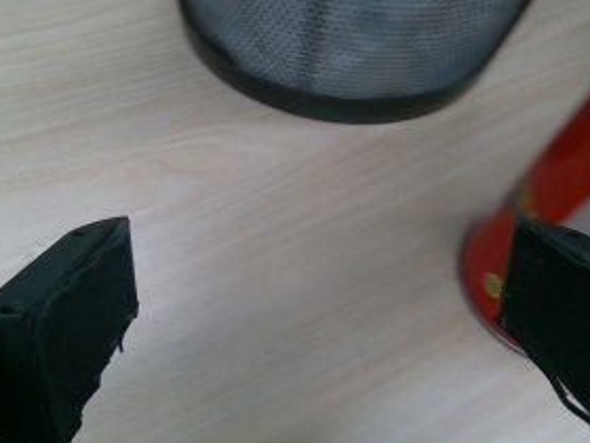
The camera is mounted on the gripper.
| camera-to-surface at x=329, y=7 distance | 7.0 inches |
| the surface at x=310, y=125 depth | 8.9 inches |
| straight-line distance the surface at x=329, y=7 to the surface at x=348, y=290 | 4.4 inches |
